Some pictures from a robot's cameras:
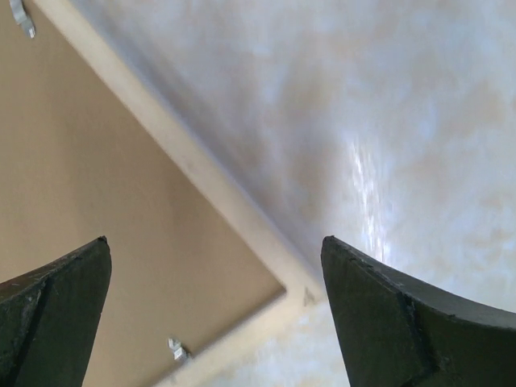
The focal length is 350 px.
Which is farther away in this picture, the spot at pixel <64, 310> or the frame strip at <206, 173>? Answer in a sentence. That's the frame strip at <206, 173>.
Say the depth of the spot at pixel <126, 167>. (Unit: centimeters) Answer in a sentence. I'd estimate 20.9 cm.
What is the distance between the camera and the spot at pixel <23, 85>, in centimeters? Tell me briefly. 20.4 cm.
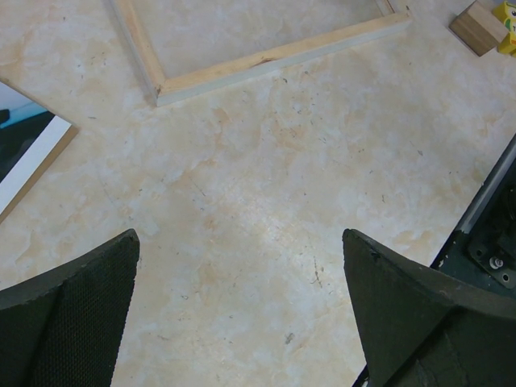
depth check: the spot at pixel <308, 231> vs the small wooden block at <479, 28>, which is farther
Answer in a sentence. That would be the small wooden block at <479, 28>.
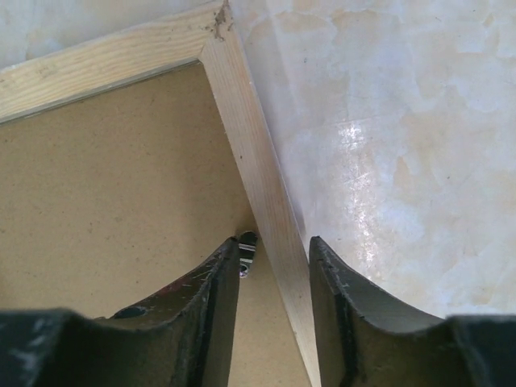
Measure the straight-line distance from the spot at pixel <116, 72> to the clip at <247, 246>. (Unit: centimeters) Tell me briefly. About 8.4 cm apart.
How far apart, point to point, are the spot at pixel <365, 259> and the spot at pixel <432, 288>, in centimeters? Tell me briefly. Approximately 4.0 cm.
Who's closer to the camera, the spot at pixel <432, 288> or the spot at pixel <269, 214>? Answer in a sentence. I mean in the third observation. That would be the spot at pixel <269, 214>.
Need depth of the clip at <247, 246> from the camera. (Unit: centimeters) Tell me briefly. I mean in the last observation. Depth: 15.3 cm.
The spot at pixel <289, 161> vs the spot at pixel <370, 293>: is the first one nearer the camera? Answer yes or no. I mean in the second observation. No
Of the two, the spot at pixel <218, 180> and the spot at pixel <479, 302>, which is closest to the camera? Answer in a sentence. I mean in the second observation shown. I'd say the spot at pixel <479, 302>.
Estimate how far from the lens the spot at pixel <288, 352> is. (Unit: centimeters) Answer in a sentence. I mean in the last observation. That's 17.0 cm.
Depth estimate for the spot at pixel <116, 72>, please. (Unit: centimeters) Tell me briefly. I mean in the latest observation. Around 12.7 cm.
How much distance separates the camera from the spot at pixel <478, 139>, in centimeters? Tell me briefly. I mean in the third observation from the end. Looks like 19.2 cm.
